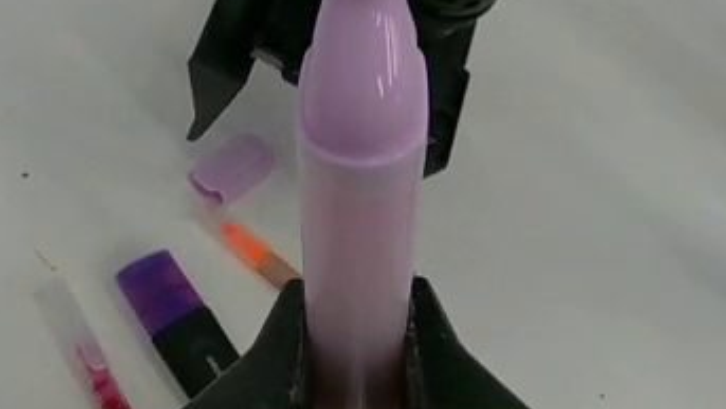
**The lilac cap @ (155, 287) width? Roughly is fine.**
About 25 mm.

**Which is the more faraway one, the lilac cap @ (155, 287) or the pink pen @ (363, 75)?**
The lilac cap.

